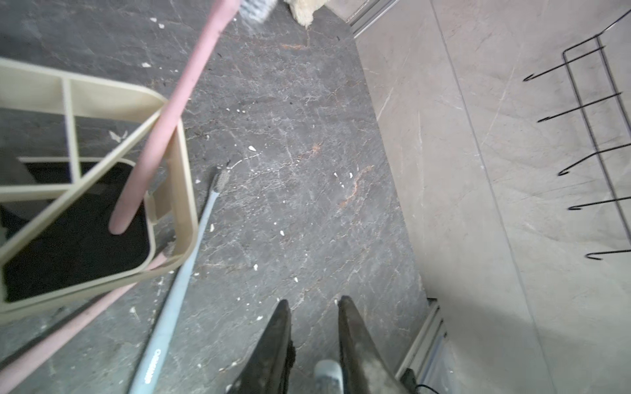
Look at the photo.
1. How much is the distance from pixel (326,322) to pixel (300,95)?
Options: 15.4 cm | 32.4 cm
32.4 cm
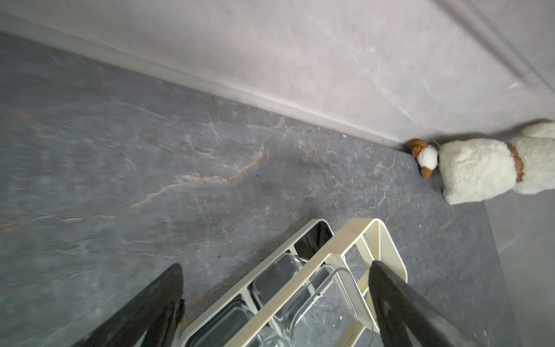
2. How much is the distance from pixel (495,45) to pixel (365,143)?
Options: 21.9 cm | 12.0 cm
21.9 cm
